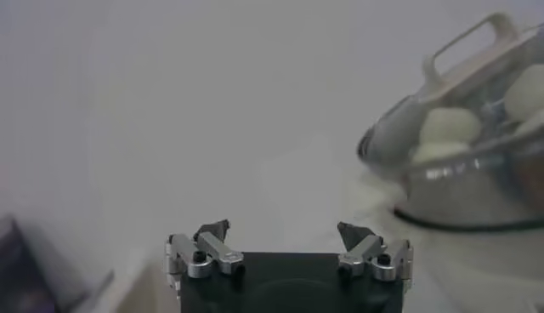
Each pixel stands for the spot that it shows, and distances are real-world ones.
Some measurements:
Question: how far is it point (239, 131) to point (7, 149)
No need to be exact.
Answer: Roughly 43cm in a straight line.

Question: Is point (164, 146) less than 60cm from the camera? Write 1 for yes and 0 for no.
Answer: 1

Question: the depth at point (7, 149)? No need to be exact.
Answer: Approximately 50cm.

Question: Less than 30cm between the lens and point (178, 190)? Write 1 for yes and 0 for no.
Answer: 0

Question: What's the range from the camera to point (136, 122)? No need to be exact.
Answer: Roughly 49cm from the viewpoint.

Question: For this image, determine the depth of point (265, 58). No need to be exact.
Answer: Estimated at 47cm.

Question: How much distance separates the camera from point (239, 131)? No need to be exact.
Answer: Estimated at 48cm.

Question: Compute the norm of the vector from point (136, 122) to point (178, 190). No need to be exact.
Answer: About 14cm apart.

